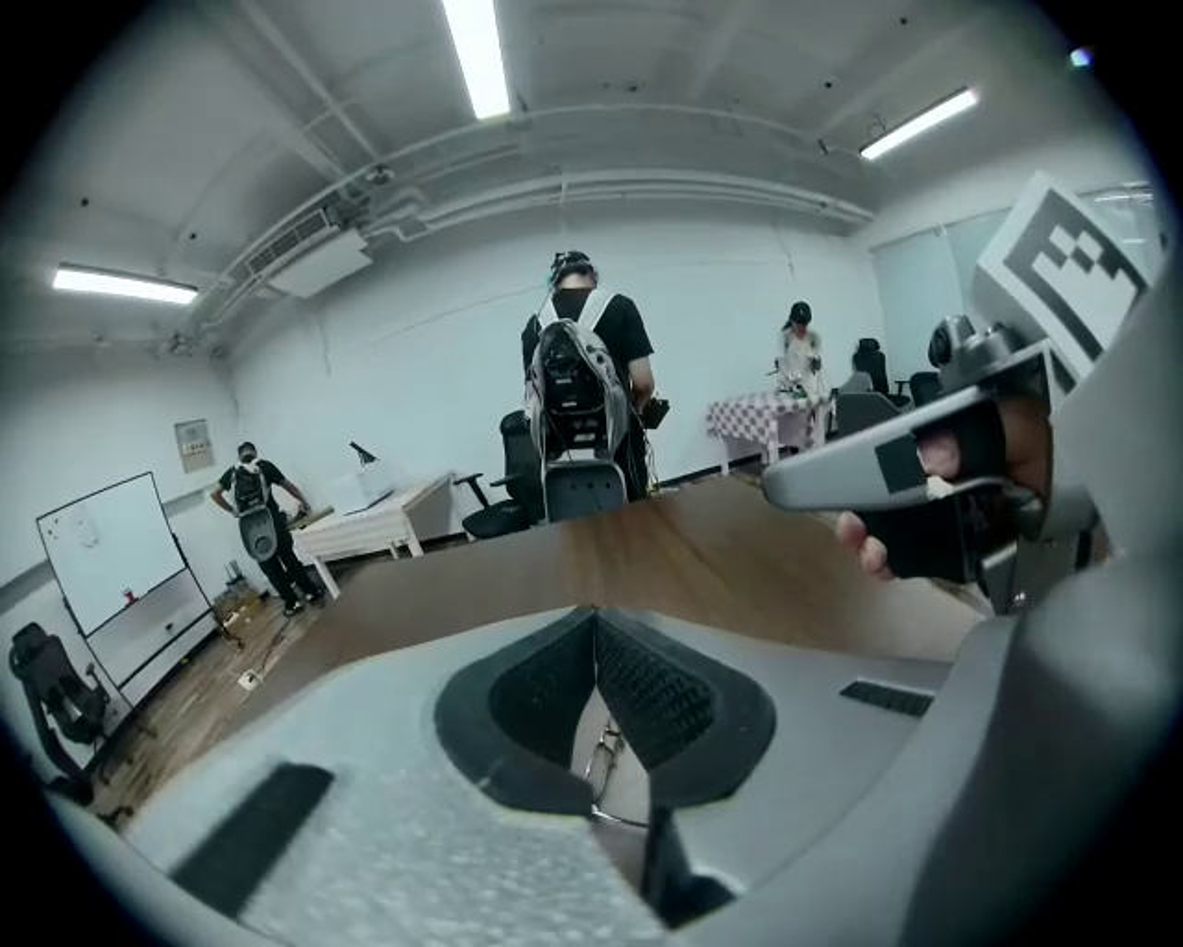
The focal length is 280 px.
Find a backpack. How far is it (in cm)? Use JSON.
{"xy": [577, 402], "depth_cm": 90.6}
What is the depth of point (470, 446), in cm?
240.2
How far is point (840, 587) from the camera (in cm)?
31.8
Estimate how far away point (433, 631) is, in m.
0.441
